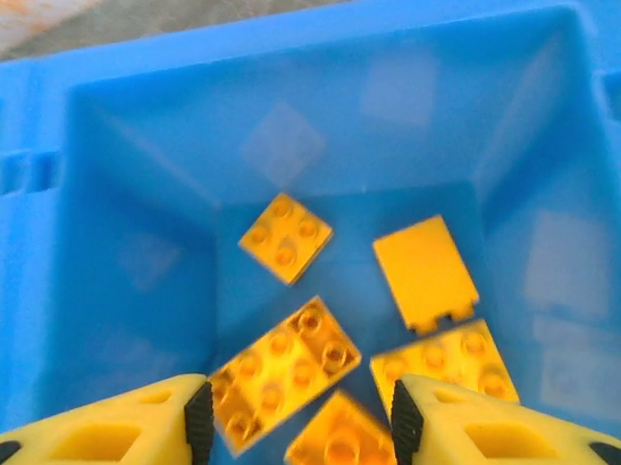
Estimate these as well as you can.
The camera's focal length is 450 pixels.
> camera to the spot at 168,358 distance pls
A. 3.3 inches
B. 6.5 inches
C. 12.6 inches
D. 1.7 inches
B. 6.5 inches
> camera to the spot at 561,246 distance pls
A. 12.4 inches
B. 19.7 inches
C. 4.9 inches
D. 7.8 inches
C. 4.9 inches
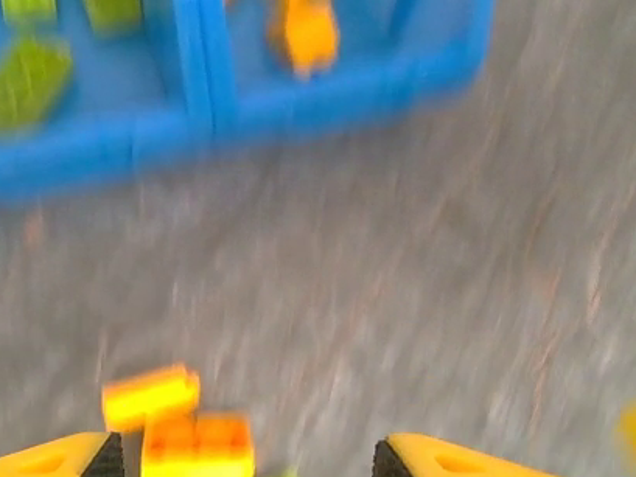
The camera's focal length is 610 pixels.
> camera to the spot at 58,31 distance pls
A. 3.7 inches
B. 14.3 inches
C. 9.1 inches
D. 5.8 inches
B. 14.3 inches
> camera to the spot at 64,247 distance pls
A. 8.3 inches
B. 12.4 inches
B. 12.4 inches
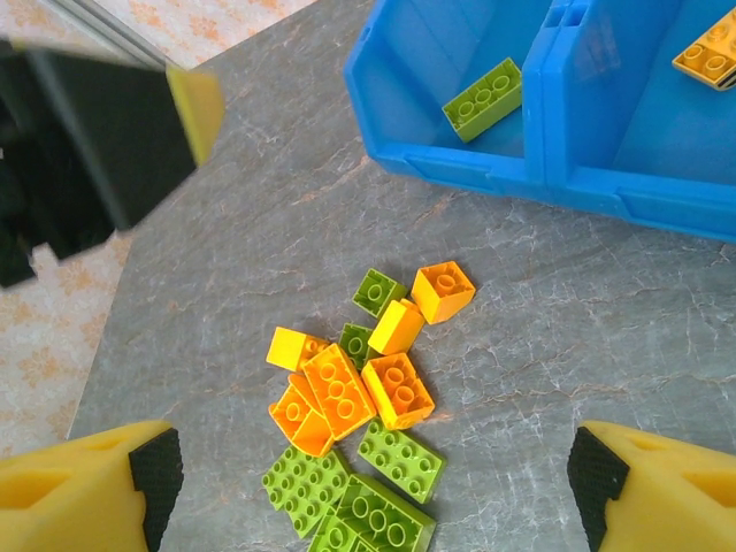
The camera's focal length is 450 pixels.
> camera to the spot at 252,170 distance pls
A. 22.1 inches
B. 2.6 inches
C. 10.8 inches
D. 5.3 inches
A. 22.1 inches
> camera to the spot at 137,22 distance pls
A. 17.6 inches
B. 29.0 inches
B. 29.0 inches
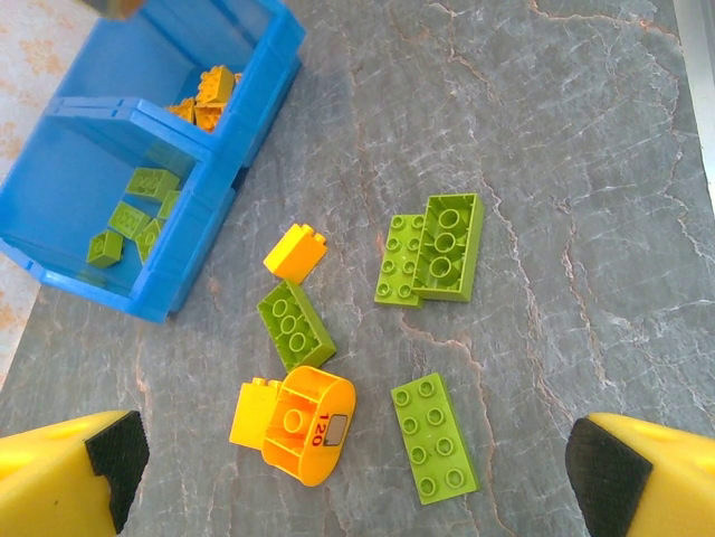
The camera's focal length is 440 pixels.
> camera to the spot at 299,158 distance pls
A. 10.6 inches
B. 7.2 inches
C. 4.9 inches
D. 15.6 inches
D. 15.6 inches
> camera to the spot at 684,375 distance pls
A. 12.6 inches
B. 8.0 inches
B. 8.0 inches
